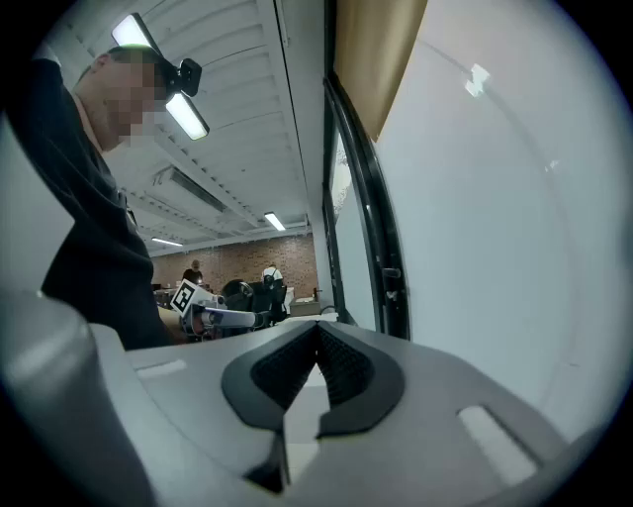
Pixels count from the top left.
Is it more than 100 centimeters from the camera to point <375, 191>?
1) Yes
2) No
2
Is it more than 70 centimeters from the camera to the handle at <391, 282>?
1) No
2) Yes
1
Is it more than 60 centimeters from the camera to point <202, 311>?
1) Yes
2) No
2
Is it more than 300 centimeters from the camera to point <209, 169>?
1) Yes
2) No
2
Is it more than 50 centimeters from the camera to point <215, 313>?
1) Yes
2) No
2
Is it more than 16 centimeters from the camera to point <183, 308>?
1) No
2) Yes
2
